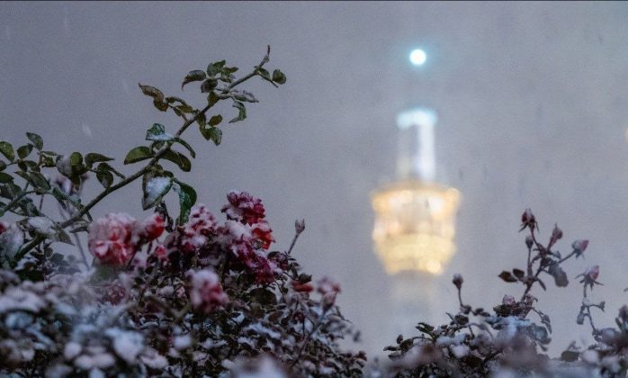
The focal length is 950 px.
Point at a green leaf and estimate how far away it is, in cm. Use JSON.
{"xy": [184, 200], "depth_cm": 121.7}
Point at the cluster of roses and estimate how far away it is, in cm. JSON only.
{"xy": [192, 244], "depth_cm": 110.0}
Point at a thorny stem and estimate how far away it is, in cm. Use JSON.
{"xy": [147, 167], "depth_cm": 120.9}
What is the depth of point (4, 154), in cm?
125.2
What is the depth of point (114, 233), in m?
0.997
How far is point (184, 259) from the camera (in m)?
1.119
